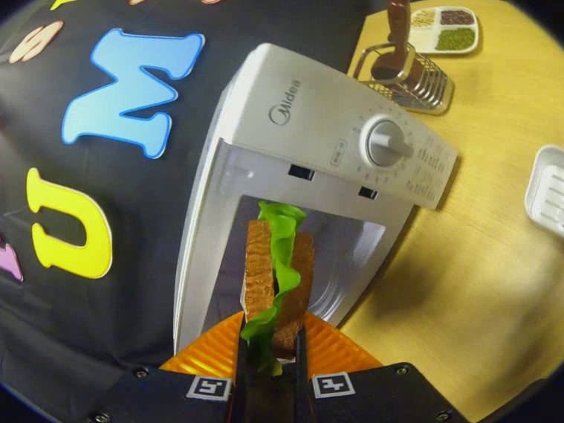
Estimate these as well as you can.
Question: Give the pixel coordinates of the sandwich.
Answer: 276,275

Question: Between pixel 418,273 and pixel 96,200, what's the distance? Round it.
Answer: 0.63 metres

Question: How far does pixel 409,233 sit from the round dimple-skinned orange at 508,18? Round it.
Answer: can't see any round dimple-skinned orange

